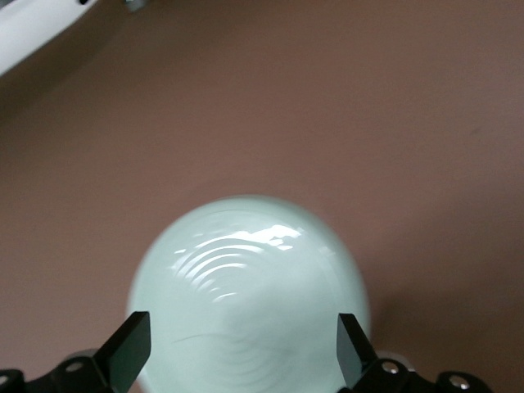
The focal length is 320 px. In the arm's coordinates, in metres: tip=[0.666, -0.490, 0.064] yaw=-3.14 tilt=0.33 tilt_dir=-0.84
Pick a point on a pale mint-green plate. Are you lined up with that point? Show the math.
Pale mint-green plate: pixel (244, 286)
Going straight down, the gripper lands at: (270, 301)
Gap right in the image ≈ -0.019 m
Gap up in the image ≈ 0.010 m
Image right, in the arm's axes = (cos(yaw), sin(yaw)) = (cos(-3.14), sin(-3.14)) = (-1.000, -0.002)
Image up, in the arm's axes = (-sin(yaw), cos(yaw)) = (0.002, -1.000)
Move = gap right * image right + gap up * image up = -0.019 * (-1.000, -0.002) + 0.010 * (0.002, -1.000) = (0.019, -0.010) m
New position = tip + move = (0.666, -0.490) + (0.019, -0.010) = (0.685, -0.500) m
Distance to move = sqrt(0.019^2 + (-0.010)^2) = 0.021 m
Lined up (within 0.02 m)? 0.021 >= 0.02, so no
